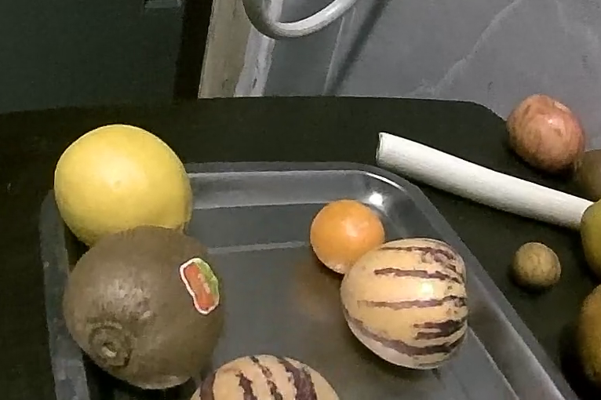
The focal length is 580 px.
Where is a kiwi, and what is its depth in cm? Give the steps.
Pixel: (144, 312)
Edges: (124, 231), (164, 388)
Span in pixels = √((164 − 124)² + (388 − 231)²) = 162 px
Physical span ≈ 5.5 cm
Depth = focal length × physical span / span in pixels = 580 × 5.5 / 162 = 19.7 cm
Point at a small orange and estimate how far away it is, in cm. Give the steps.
Pixel: (345, 230)
Edges: (315, 254), (372, 209)
Span in pixels = √((372 − 315)² + (254 − 209)²) = 73 px
Physical span ≈ 3.3 cm
Depth = focal length × physical span / span in pixels = 580 × 3.3 / 73 = 26.2 cm
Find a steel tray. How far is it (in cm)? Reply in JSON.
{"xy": [253, 212], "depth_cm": 30.2}
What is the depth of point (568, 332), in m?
0.29
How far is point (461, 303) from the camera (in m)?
0.21
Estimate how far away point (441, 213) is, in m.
0.31
